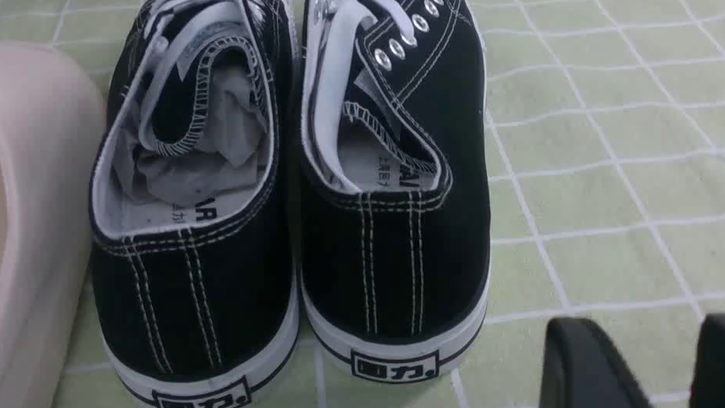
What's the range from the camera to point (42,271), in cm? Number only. 25.7
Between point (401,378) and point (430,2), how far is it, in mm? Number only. 154
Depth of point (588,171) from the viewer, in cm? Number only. 33.1
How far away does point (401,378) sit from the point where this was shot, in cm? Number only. 24.4
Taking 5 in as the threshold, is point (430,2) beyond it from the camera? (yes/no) yes
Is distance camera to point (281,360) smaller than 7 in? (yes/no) no
